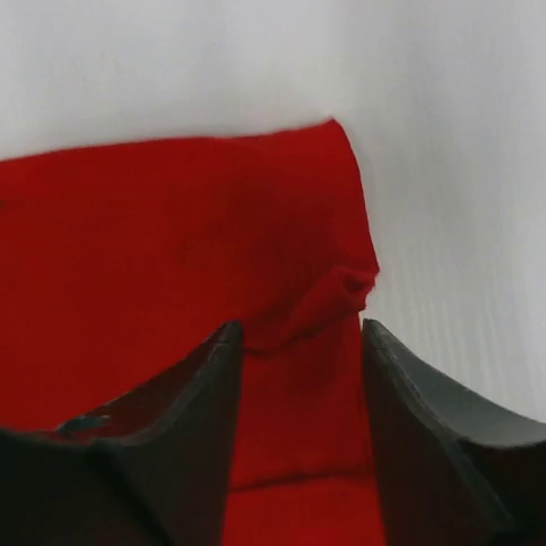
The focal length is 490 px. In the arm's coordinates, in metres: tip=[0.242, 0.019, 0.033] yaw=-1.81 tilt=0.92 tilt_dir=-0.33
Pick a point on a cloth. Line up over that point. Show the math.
Cloth: at (38, 273)
Going straight down, the gripper lands at: (294, 325)
Gap right in the picture ≈ -0.087 m
Gap up in the picture ≈ 0.019 m
Picture right, in the arm's axes = (cos(yaw), sin(yaw)) = (cos(-1.81), sin(-1.81)) = (-0.237, -0.972)
Picture up, in the arm's axes = (-sin(yaw), cos(yaw)) = (0.972, -0.237)
Move = gap right * picture right + gap up * picture up = -0.087 * (-0.237, -0.972) + 0.019 * (0.972, -0.237) = (0.039, 0.080) m
New position = tip + move = (0.242, 0.019) + (0.039, 0.080) = (0.281, 0.099) m
Length of the move = sqrt(0.039^2 + 0.080^2) = 0.089 m
Lined up before moving (within 0.02 m)? 0.089 >= 0.02, so no
